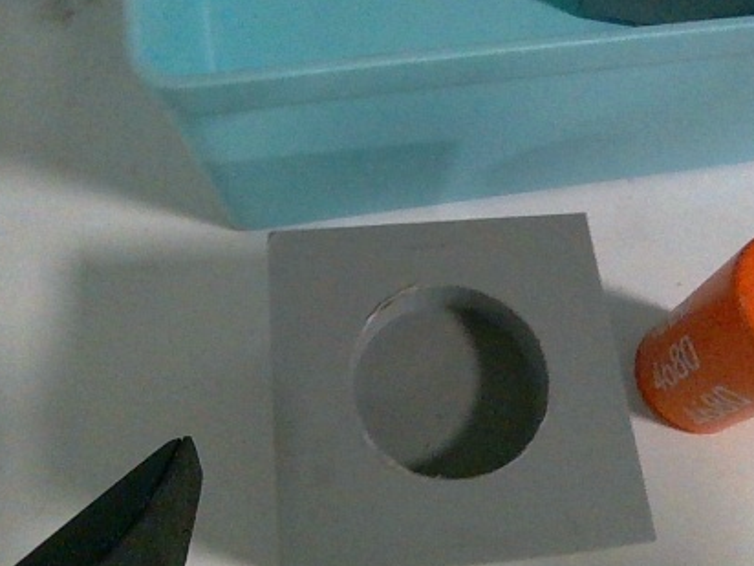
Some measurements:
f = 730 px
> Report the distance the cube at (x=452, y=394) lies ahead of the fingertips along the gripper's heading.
8.1 cm
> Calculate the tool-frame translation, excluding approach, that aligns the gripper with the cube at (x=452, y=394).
right: 0.2 cm and down: 5.4 cm
